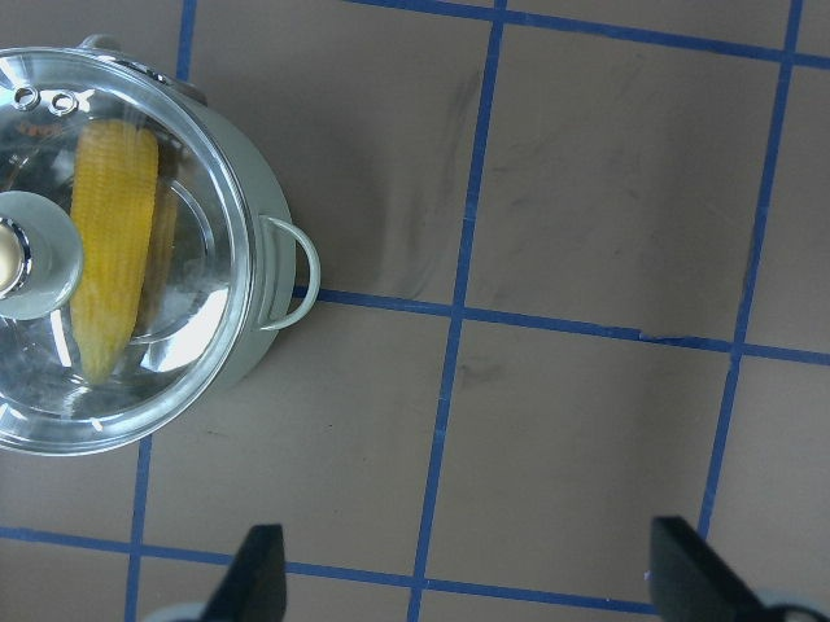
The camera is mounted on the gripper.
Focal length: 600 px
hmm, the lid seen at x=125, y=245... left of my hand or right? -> left
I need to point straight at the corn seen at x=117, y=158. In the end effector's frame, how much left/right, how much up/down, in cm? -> 20.7cm to the left / 13.5cm up
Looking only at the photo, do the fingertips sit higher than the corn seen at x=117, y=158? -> no
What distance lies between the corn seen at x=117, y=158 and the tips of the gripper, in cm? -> approx. 34.4cm
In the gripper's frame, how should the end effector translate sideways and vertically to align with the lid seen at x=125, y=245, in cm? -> 20.3cm to the left / 7.9cm up
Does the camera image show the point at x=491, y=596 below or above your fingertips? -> below
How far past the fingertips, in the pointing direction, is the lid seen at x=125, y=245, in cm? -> approx. 23.9cm
